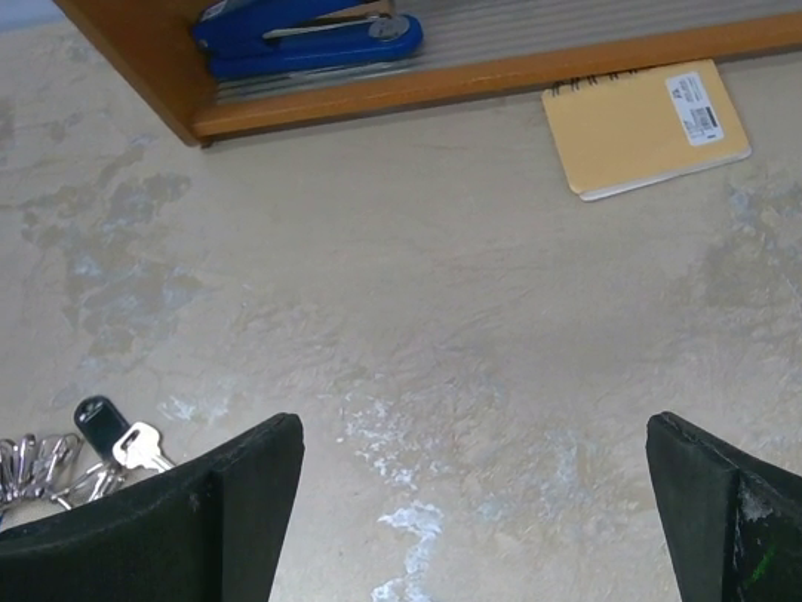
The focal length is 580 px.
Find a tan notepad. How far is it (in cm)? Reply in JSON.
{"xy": [648, 126], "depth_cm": 34.4}
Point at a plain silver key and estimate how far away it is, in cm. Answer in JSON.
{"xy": [137, 451], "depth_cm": 33.1}
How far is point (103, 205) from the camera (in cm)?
40.0
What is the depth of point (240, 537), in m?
0.11
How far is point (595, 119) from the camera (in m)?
0.35
